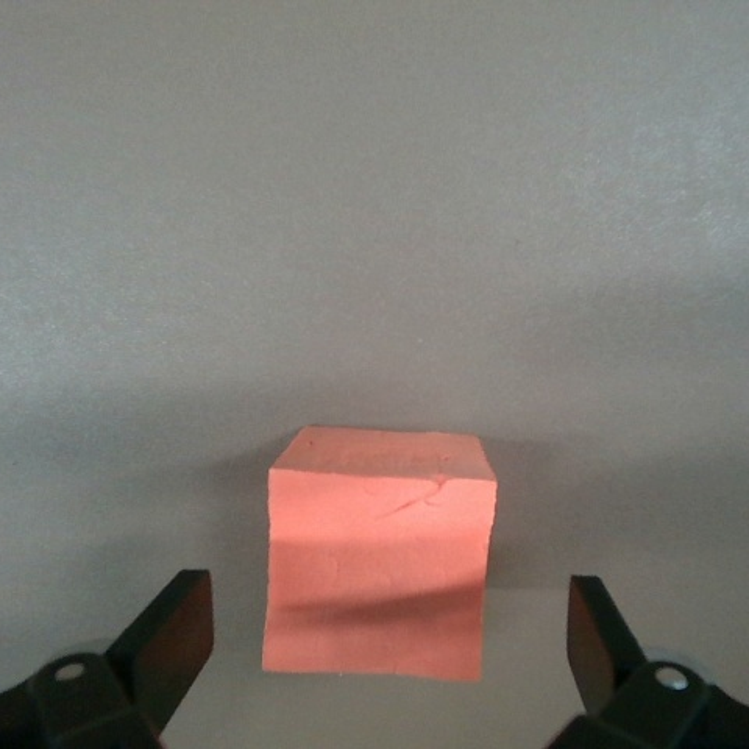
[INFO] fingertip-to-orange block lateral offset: 0.3 cm to the left
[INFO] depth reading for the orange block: 16.7 cm
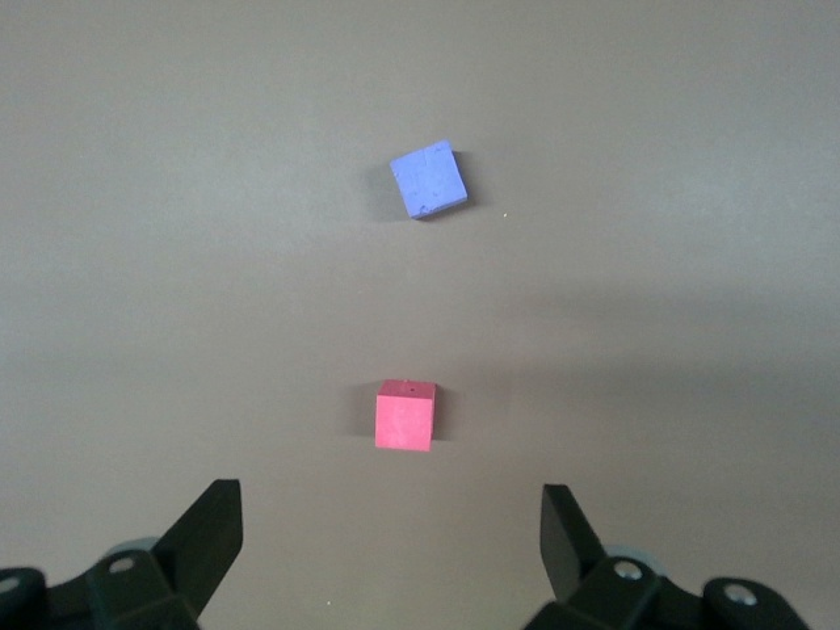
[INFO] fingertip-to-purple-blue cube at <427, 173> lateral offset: 1.3 cm to the right
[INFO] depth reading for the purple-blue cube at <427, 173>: 49.9 cm
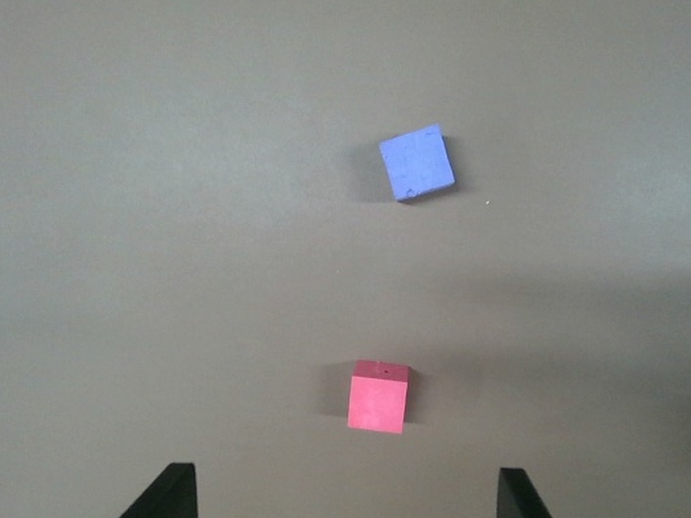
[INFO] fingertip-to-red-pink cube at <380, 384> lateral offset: 1.0 cm to the right
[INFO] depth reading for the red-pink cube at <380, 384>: 54.2 cm
